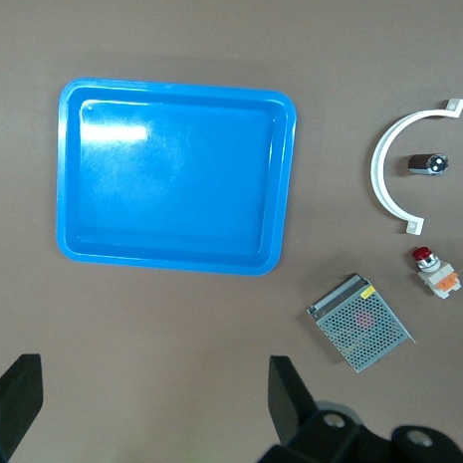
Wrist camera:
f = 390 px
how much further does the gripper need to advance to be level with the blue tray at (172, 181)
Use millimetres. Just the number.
429

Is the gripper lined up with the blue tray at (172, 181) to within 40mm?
No

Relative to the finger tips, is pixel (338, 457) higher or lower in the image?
Lower

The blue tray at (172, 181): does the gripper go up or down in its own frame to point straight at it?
up

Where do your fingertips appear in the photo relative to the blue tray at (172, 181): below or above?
Below

